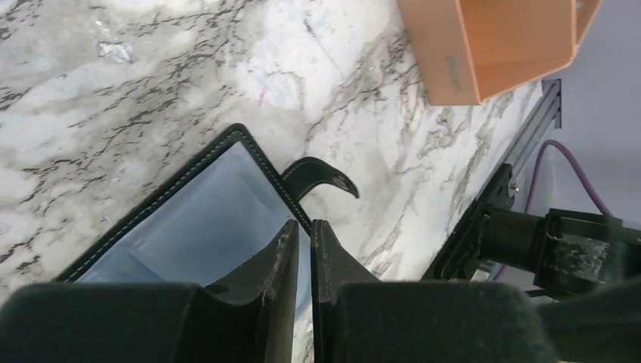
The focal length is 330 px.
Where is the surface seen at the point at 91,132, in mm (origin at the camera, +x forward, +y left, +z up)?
(122, 88, 20)

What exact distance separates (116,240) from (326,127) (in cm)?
12.6

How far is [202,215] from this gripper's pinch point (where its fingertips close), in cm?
4.9

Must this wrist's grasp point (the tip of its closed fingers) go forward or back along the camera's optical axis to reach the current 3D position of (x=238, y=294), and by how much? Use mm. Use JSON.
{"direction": "back", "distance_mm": 81}

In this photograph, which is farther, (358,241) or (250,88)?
(358,241)

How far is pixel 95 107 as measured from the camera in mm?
122

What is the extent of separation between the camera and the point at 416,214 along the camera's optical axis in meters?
0.295

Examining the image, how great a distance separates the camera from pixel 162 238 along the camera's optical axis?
14.1cm

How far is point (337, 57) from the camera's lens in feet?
0.659

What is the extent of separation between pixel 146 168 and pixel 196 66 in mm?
50

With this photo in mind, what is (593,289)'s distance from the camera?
0.278 metres

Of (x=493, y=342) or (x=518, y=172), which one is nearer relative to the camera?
(x=493, y=342)

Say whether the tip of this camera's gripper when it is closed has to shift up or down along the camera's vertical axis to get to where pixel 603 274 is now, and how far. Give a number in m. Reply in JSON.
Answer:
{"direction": "down", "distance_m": 0.057}

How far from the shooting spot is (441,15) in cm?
21.9

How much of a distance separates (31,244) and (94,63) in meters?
0.069

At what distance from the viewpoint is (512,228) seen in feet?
1.153

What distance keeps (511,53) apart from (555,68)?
0.036 meters

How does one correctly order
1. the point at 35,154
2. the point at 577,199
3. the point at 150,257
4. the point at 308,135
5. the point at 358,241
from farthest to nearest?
the point at 577,199 → the point at 358,241 → the point at 308,135 → the point at 150,257 → the point at 35,154

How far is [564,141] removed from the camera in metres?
0.571

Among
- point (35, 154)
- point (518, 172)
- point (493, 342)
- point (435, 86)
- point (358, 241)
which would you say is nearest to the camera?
point (493, 342)

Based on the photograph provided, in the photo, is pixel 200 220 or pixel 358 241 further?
pixel 358 241

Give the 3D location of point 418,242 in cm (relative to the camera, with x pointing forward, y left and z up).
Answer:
(30.4, -8.8, -5.3)

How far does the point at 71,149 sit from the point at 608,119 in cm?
66.9

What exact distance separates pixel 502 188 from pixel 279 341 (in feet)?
1.374

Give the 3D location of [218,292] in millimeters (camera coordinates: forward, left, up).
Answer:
(69, 22, -23)

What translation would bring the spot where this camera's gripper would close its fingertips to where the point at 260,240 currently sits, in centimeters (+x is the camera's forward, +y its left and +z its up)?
(2.6, 2.6, -1.0)

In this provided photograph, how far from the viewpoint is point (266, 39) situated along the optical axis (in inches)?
6.54
